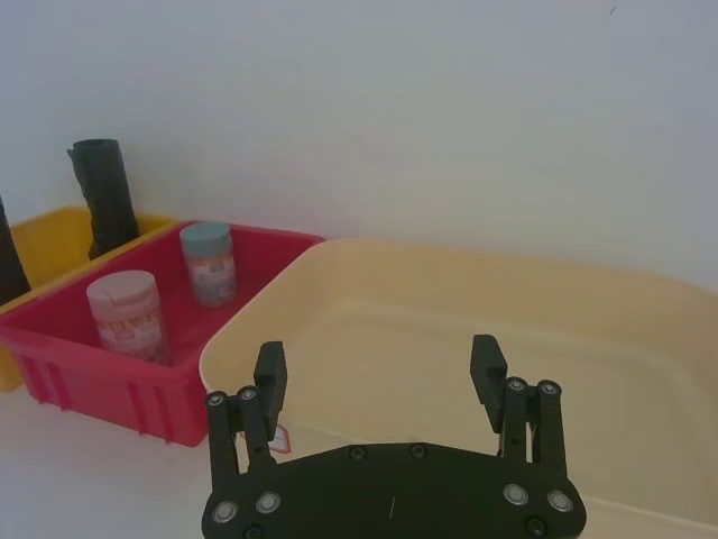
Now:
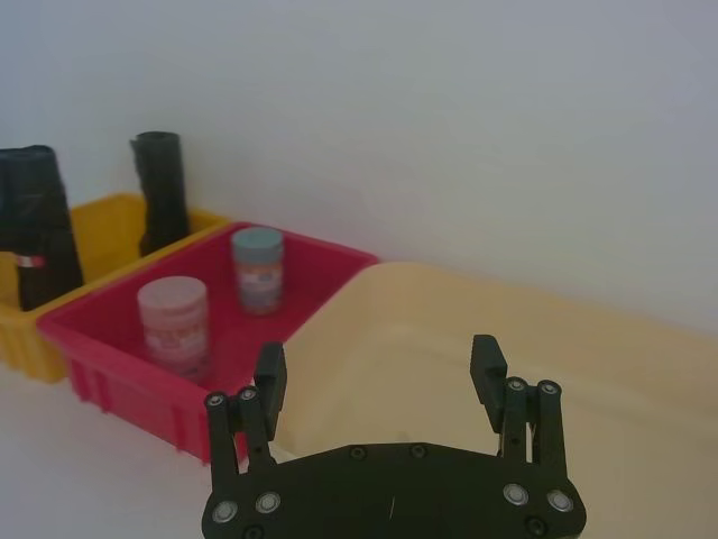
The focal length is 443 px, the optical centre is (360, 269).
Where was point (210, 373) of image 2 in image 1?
[169, 362]
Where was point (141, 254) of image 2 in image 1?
[90, 259]
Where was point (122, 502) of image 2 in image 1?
[89, 485]
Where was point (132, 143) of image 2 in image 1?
[70, 152]
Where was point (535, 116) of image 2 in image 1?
[448, 86]
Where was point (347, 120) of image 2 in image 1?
[278, 109]
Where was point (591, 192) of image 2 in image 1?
[507, 152]
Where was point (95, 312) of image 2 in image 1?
[46, 314]
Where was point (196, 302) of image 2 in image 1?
[147, 291]
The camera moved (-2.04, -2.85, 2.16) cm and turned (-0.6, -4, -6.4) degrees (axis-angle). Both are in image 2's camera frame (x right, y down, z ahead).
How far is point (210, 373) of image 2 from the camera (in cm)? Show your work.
In image 1: (169, 362)
Lens distortion: small
Corrected for the turn = (169, 362) rotated by (0.6, 4, 6.4) degrees = (196, 335)
Parallax in y = 335 − 373 = -38 px
Pixels from centre = 335 − 269 = 66 px
Depth = (focal length × move down − pixels from centre × move ahead) ÷ parallax = (443 × (-2.85) − 66 × 2.16) ÷ (-38) = (-1262.55 − 142.56) ÷ (-38) = -1405.11 ÷ (-38) = 37.0 cm
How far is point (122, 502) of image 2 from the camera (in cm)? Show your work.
In image 1: (89, 485)
Lens distortion: small
Corrected for the turn = (89, 485) rotated by (0.6, 4, 6.4) degrees = (110, 442)
Parallax in y = 442 − 502 = -60 px
Pixels from centre = 442 − 269 = 173 px
Depth = (focal length × move down − pixels from centre × move ahead) ÷ parallax = (443 × (-2.85) − 173 × 2.16) ÷ (-60) = (-1262.55 − 373.68) ÷ (-60) = -1636.23 ÷ (-60) = 27.3 cm
